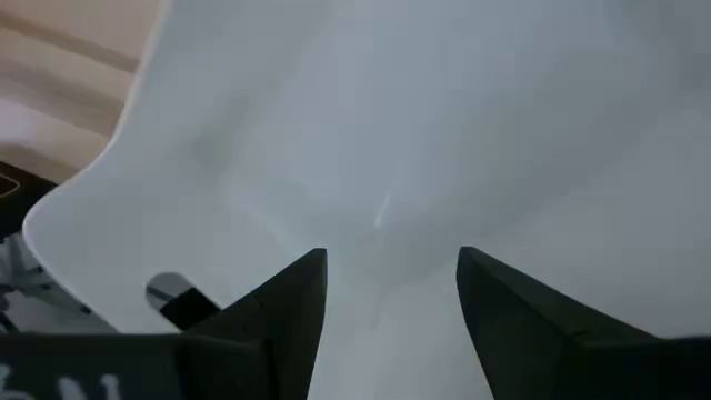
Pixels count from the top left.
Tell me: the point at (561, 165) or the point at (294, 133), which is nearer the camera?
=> the point at (561, 165)
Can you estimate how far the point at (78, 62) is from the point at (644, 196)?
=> 0.263 metres
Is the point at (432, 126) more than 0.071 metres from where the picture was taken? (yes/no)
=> yes
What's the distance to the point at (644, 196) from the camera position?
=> 0.134 metres
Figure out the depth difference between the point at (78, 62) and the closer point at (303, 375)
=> 0.102 metres
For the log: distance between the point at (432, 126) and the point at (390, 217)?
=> 0.050 metres
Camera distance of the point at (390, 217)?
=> 0.174 metres
